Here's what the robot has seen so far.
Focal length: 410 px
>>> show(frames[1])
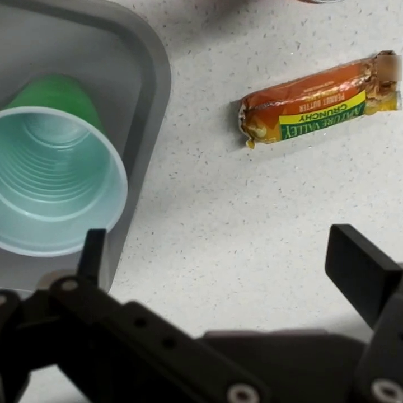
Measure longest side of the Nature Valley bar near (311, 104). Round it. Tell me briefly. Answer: Best guess, 5 in.
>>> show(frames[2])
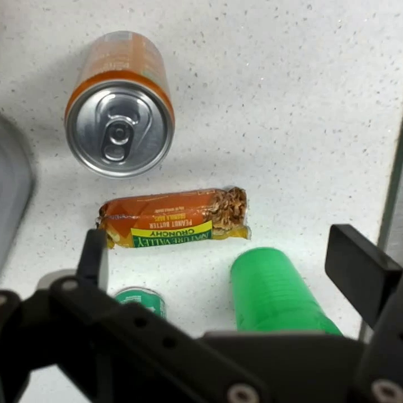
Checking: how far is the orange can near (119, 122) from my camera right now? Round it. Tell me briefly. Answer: Estimated at 8 in.
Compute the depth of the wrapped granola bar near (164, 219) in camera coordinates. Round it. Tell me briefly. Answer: I'd estimate 13 in.
